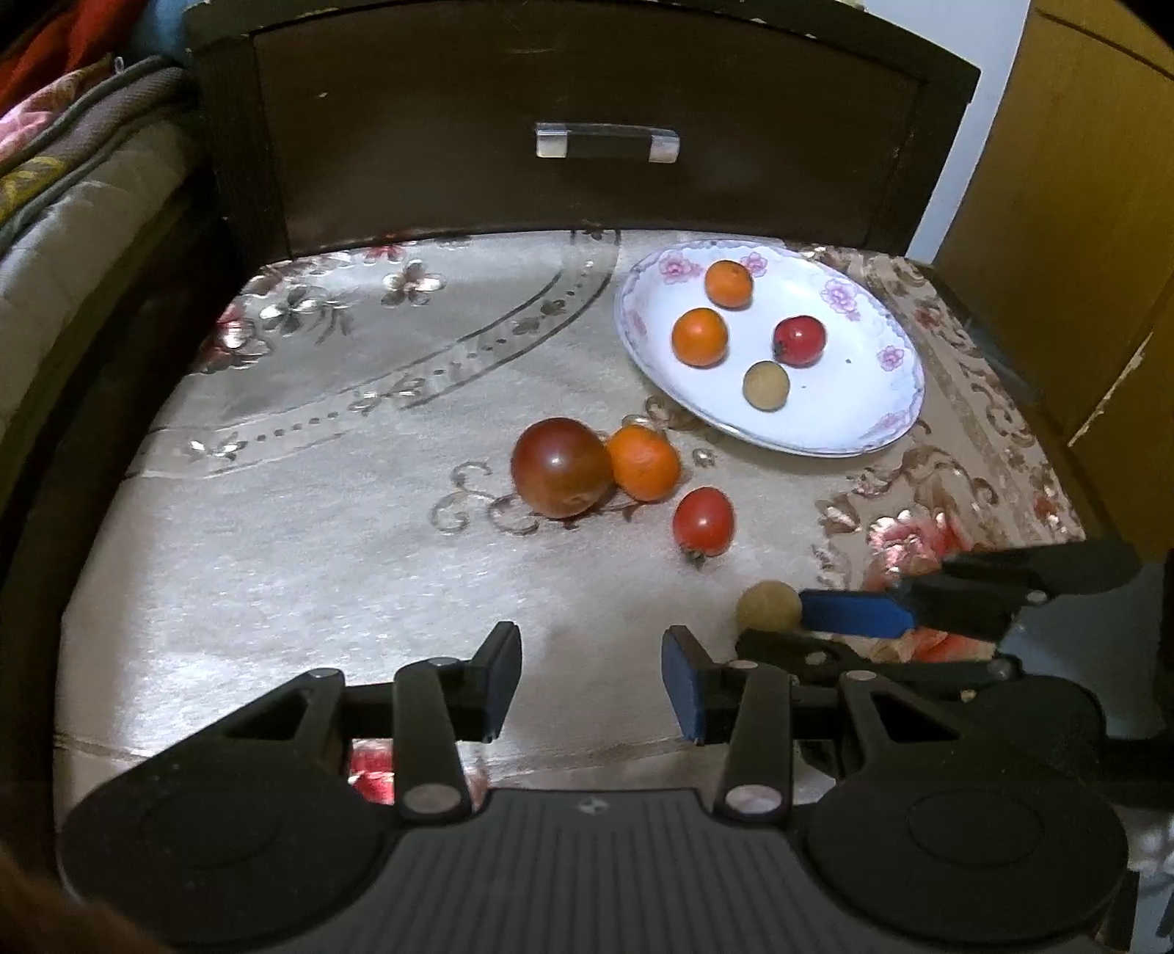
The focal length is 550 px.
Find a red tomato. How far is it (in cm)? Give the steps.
Pixel: (703, 521)
Edge pixels: (703, 487), (703, 555)
Size in pixels = 555 - 487 = 68 px
Real size ≈ 2.8 cm
Distance = focal length * real size / size in pixels = 550 * 2.8 / 68 = 22.6 cm
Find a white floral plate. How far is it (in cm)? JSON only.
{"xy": [858, 398], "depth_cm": 28.7}
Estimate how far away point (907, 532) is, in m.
0.250
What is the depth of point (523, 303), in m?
0.319
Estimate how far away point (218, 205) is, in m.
0.276
